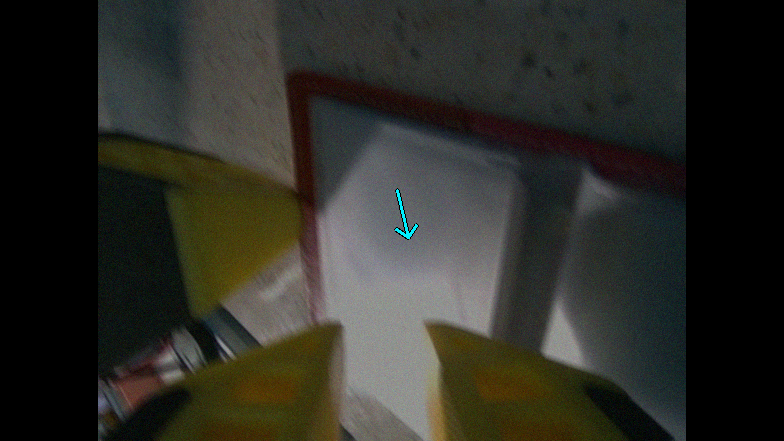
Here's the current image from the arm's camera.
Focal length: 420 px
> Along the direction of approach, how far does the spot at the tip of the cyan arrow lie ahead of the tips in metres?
About 0.025 m along the axis.
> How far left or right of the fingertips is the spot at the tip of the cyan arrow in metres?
0.007 m right to line up with the spot at the tip of the cyan arrow.
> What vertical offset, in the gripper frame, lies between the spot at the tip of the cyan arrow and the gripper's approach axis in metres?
About 0.011 m up.
